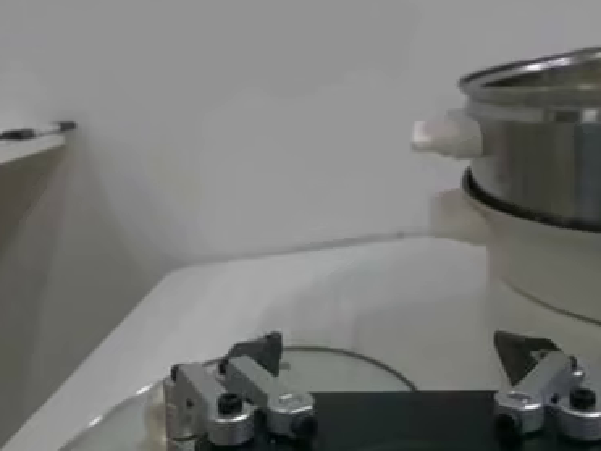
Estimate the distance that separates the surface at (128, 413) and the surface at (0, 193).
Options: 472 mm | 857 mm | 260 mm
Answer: 472 mm
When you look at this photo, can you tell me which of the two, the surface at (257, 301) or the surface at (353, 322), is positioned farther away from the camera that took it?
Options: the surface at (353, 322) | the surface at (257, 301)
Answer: the surface at (257, 301)
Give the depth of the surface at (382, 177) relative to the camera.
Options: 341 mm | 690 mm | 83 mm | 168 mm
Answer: 690 mm
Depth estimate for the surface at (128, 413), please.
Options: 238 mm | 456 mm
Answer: 456 mm
